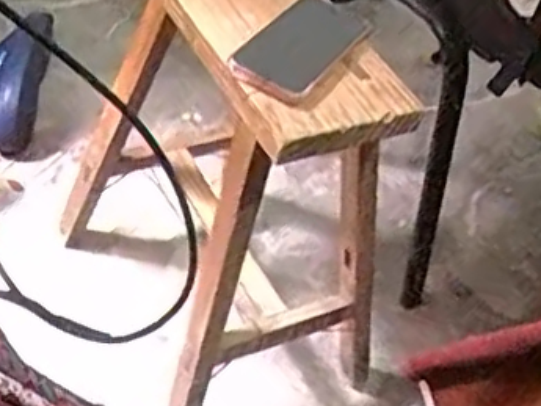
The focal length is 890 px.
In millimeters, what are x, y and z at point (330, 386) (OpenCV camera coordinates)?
(83, 261, 1288)

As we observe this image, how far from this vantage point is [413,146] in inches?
63.42

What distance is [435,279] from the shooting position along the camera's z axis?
1.48 metres

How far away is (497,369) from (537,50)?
65.3 cm

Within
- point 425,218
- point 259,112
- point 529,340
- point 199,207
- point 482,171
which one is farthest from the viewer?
point 482,171

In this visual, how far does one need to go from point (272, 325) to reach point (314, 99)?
0.34 metres

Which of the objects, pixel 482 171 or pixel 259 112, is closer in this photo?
pixel 259 112

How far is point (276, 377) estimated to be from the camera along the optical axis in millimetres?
1263

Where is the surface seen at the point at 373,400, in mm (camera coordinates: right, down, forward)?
(141, 273, 1261)

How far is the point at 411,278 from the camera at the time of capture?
140.5 cm

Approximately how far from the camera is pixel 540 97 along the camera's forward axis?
1.80m

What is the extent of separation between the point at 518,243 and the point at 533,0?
553mm

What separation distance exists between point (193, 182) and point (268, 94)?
1.307 ft

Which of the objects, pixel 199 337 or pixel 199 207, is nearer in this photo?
pixel 199 337

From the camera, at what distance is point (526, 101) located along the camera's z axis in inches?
69.65

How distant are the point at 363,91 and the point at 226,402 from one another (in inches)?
20.38

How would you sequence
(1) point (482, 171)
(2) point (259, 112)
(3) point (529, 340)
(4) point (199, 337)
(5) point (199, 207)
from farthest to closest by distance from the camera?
(1) point (482, 171) > (5) point (199, 207) > (4) point (199, 337) > (2) point (259, 112) > (3) point (529, 340)

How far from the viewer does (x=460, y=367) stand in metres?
0.59

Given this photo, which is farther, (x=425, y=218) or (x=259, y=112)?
(x=425, y=218)

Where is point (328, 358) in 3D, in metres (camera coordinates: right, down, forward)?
(0.082, 0.222, 1.297)

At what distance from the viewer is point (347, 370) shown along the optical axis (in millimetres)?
1248

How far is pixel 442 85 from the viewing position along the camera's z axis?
1.30 m

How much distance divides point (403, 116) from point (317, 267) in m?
0.57
